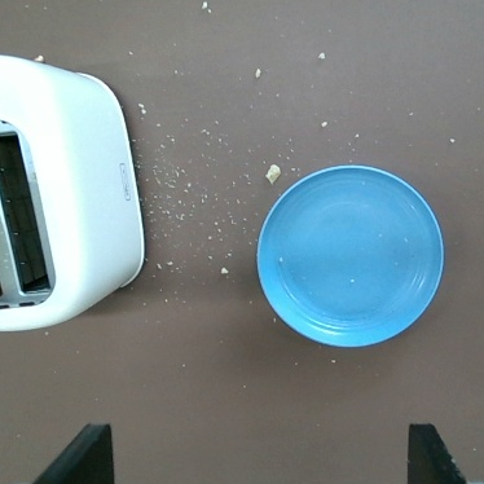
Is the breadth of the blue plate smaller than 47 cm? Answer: Yep.
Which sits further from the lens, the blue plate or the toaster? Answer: blue plate
